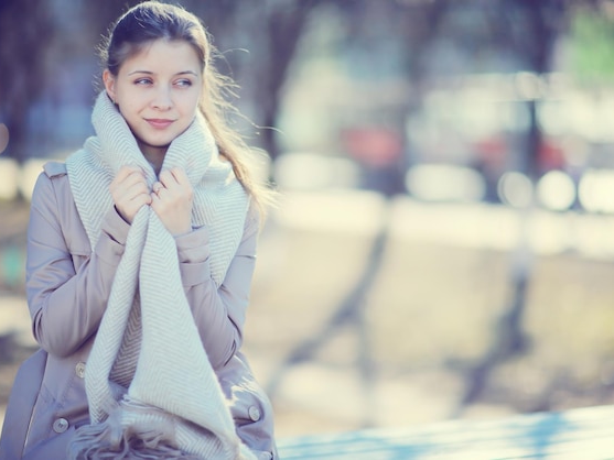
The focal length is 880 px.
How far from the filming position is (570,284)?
30.0ft

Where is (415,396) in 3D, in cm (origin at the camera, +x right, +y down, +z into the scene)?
(73, 112, 591)

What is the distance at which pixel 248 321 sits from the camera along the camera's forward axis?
25.3 feet

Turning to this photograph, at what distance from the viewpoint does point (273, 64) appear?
9.73 metres

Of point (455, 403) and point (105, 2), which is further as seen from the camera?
point (105, 2)

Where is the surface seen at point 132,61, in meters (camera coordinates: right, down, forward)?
(-0.46, -0.45, 2.31)

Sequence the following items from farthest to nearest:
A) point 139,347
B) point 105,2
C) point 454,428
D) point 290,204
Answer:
point 290,204 > point 105,2 > point 454,428 > point 139,347

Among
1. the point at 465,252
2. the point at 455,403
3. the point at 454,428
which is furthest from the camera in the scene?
the point at 465,252

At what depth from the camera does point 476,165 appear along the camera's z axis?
19621 mm

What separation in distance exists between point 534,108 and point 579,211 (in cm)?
278

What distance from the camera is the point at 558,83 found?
984 centimetres

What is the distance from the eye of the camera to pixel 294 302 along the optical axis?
28.2 feet

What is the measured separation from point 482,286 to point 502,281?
381 mm

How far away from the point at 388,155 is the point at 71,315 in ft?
64.5

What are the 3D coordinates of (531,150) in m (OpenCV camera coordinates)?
(2.43, -0.86, 9.48)

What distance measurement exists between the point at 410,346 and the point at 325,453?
3964 mm

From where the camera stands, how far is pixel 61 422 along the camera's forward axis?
7.19 ft

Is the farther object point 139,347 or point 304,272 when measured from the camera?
point 304,272

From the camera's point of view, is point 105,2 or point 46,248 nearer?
point 46,248

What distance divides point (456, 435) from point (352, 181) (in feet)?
57.9

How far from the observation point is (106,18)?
770 cm

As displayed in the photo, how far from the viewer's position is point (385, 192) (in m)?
18.2

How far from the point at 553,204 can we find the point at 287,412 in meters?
11.6
